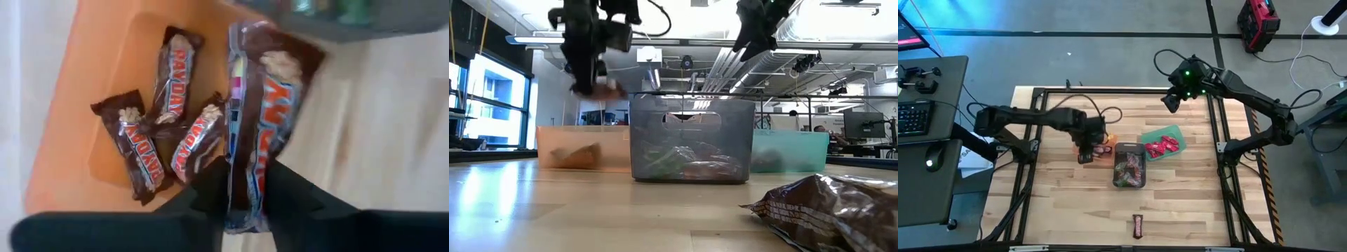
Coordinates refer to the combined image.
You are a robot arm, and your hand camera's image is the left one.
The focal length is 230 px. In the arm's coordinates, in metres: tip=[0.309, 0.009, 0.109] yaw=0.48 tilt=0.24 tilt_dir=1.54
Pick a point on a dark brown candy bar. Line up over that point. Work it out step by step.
Dark brown candy bar: pixel (261, 126)
Going straight down, the gripper lands at: (247, 167)
Error right in the picture: about 0.002 m
Error up in the picture: about 0.023 m
Picture right, in the arm's axes = (cos(yaw), sin(yaw)) = (cos(0.48), sin(0.48)) = (0.887, 0.462)
Picture up, in the arm's axes = (-sin(yaw), cos(yaw)) = (-0.462, 0.887)
Move = error right * picture right + error up * picture up = 0.002 * (0.887, 0.462) + 0.023 * (-0.462, 0.887) = (-0.009, 0.021) m
Goal = tip + move = (0.309, 0.009) + (-0.009, 0.021) = (0.300, 0.030) m
Length of the move = sqrt((-0.009)^2 + 0.021^2) = 0.023 m
Already lined up (within 0.02 m)? 0.023 >= 0.02, so no
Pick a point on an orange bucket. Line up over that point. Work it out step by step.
Orange bucket: pixel (74, 105)
Going straight down, the gripper lands at: (247, 167)
Error right in the picture: about -0.138 m
Error up in the picture: about 0.027 m
Picture right, in the arm's axes = (cos(yaw), sin(yaw)) = (cos(0.48), sin(0.48)) = (0.887, 0.462)
Picture up, in the arm's axes = (-sin(yaw), cos(yaw)) = (-0.462, 0.887)
Move = error right * picture right + error up * picture up = -0.138 * (0.887, 0.462) + 0.027 * (-0.462, 0.887) = (-0.135, -0.040) m
Goal = tip + move = (0.309, 0.009) + (-0.135, -0.040) = (0.174, -0.031) m
Length of the move = sqrt((-0.135)^2 + (-0.040)^2) = 0.141 m
Already lined up (within 0.02 m)? 0.141 >= 0.02, so no
